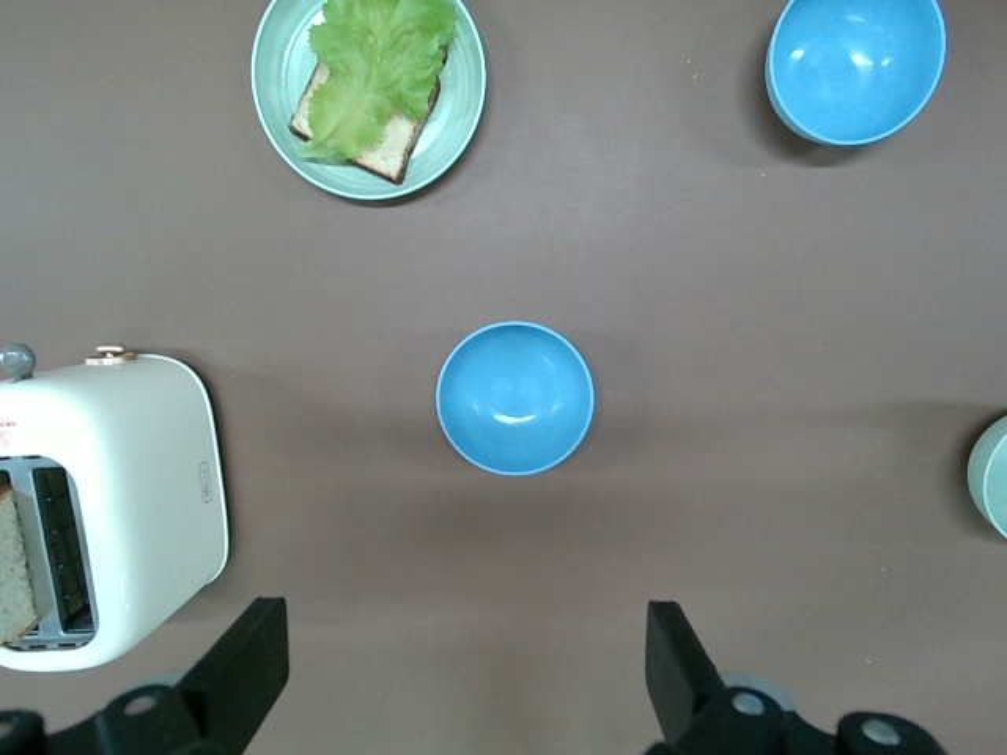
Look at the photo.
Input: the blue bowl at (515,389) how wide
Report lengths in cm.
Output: 13.6 cm wide.
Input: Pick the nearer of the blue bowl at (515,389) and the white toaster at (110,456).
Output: Pretty sure it's the white toaster.
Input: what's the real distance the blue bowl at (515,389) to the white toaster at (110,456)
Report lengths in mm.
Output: 320 mm
